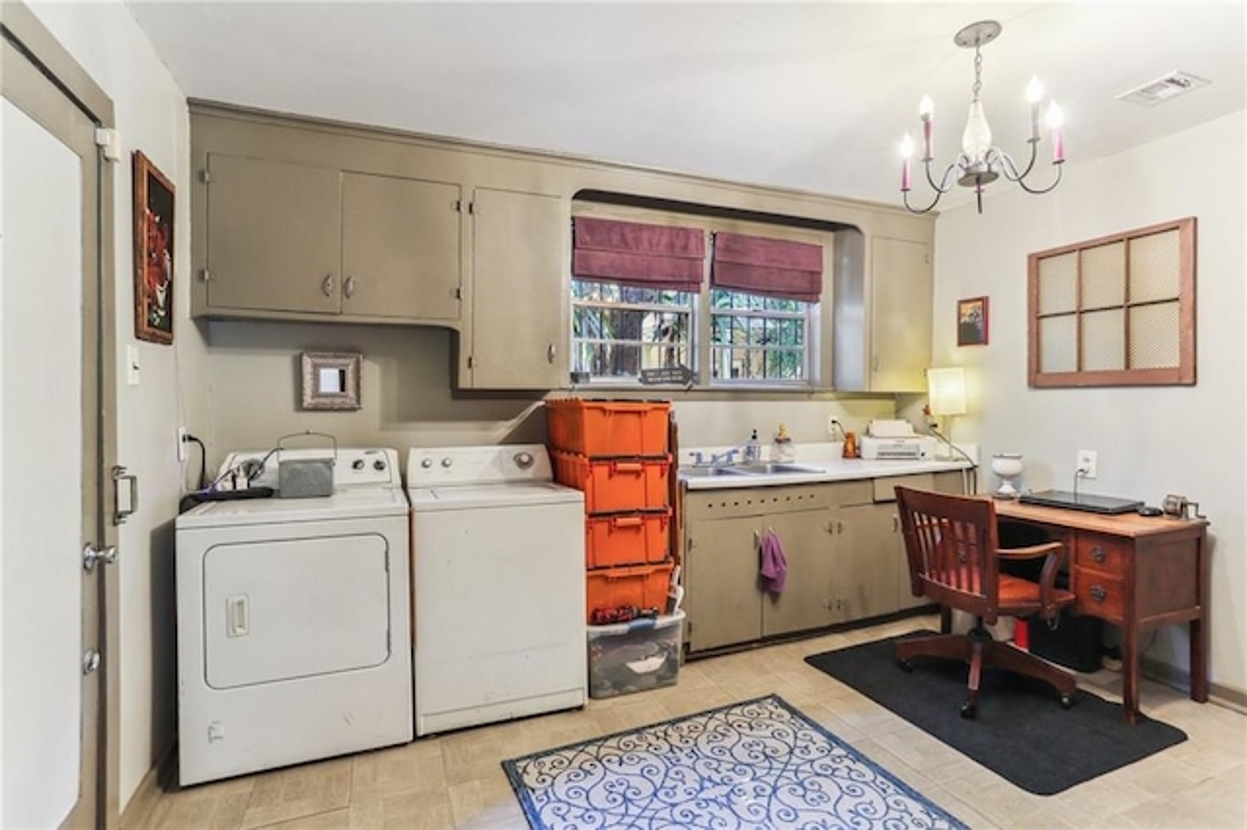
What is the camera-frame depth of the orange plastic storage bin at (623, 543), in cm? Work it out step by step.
Opposite edges: (586, 543), (671, 536)
True span across the view ≈ 37.9 cm
Span in pixels = sqrt((671 - 586)^2 + (543 - 536)^2) = 85 px
Focal length ≈ 650 px
Distance = focal length * true span / span in pixels = 650 * 37.9 / 85 = 289.8 cm
